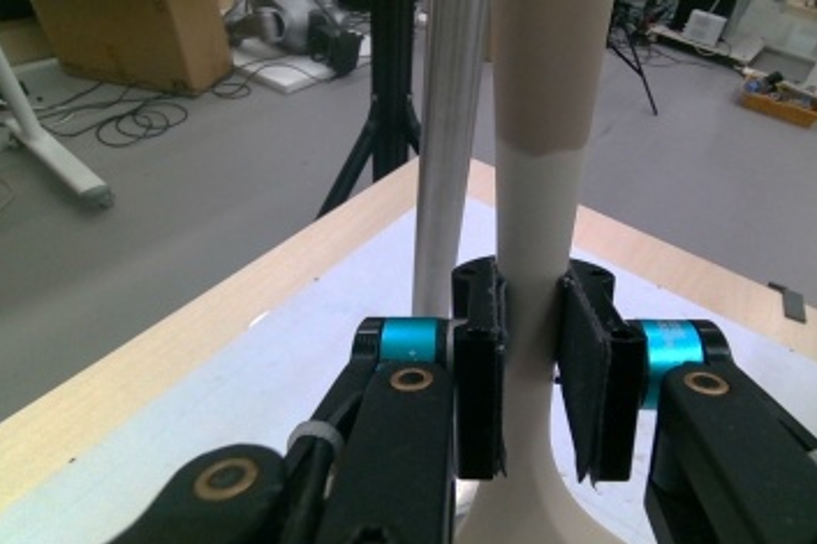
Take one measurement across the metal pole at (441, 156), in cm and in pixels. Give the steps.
Real size ≈ 1.6 cm
Edges: (421, 154), (467, 159)
Size in the image = √((467 - 421)² + (159 - 154)²) = 46 px
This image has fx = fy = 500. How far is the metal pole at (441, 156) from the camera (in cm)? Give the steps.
Depth = focal length × real size / size in the image = 500 × 1.6 / 46 = 17.4 cm
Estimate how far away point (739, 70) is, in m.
2.941
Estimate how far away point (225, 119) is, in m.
1.803
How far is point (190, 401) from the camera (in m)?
0.338
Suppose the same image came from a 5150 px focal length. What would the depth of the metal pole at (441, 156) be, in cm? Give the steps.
Depth = focal length × real size / size in the image = 5150 × 1.6 / 46 = 179.1 cm
